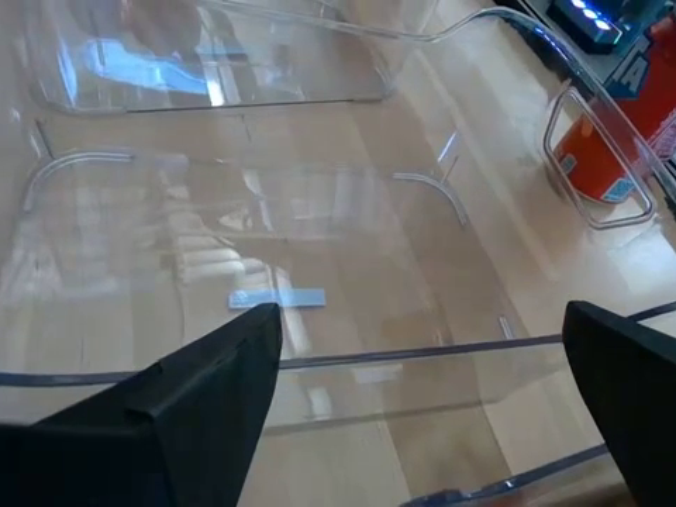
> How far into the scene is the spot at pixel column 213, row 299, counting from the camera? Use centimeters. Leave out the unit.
21.5
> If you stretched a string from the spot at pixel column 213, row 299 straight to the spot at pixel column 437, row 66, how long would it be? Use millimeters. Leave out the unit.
286
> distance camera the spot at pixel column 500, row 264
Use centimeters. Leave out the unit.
26.7
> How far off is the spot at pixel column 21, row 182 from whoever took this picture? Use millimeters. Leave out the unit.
229
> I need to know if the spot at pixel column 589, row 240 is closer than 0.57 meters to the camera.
Yes
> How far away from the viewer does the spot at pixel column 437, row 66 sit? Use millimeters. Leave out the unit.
386
